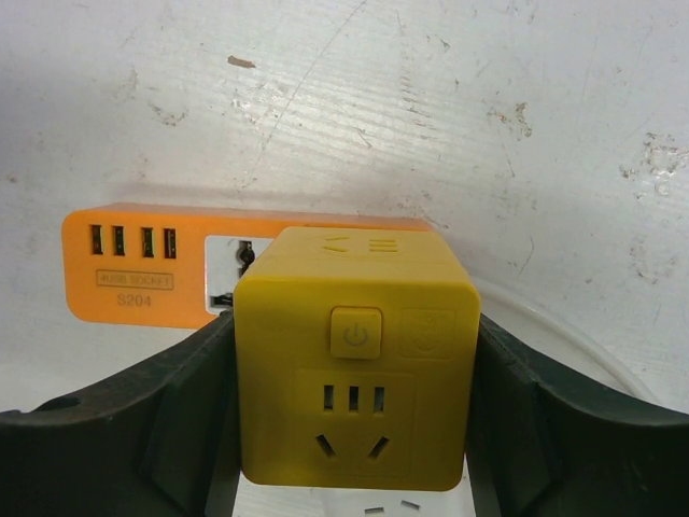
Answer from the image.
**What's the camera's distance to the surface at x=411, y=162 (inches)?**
About 8.3 inches.

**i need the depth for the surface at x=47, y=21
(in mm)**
About 213 millimeters.

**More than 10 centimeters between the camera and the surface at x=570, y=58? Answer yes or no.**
Yes.

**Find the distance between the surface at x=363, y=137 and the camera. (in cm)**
About 21.1 centimeters.

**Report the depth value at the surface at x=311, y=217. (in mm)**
About 212 millimeters.

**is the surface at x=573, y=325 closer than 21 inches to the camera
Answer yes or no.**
Yes.

